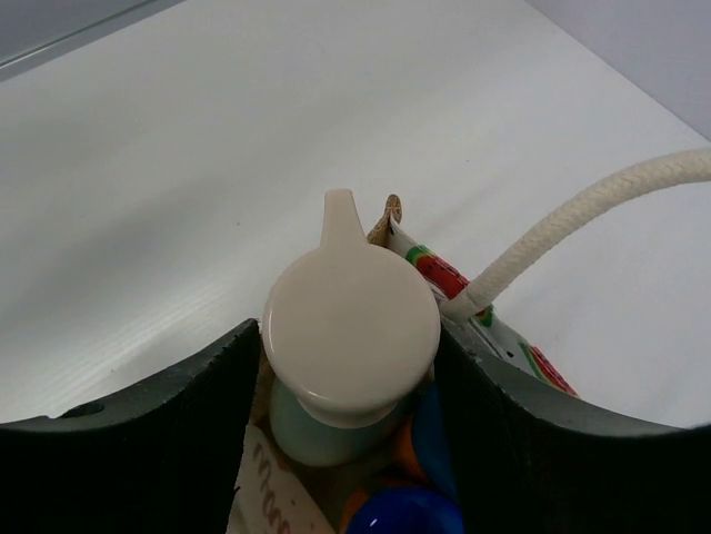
Question: How much distance separates the camera from pixel (568, 180)?
1) 38 cm 2) 63 cm
Answer: 1)

Question: How much distance separates the camera from pixel (36, 81)?
1) 71 cm 2) 24 cm 3) 14 cm 4) 41 cm
Answer: 4)

Question: How much distance separates the camera from pixel (578, 199)?
1) 13 cm 2) 28 cm
Answer: 1)

Question: How much distance separates the camera from pixel (96, 179)?
1) 19 cm 2) 37 cm
Answer: 2)

Question: How much distance separates the camera from pixel (372, 403)?
1) 19 cm 2) 3 cm 3) 11 cm 4) 6 cm
Answer: 3)

Question: How much distance separates the camera from pixel (533, 22)?
1) 80 cm 2) 46 cm
Answer: 2)

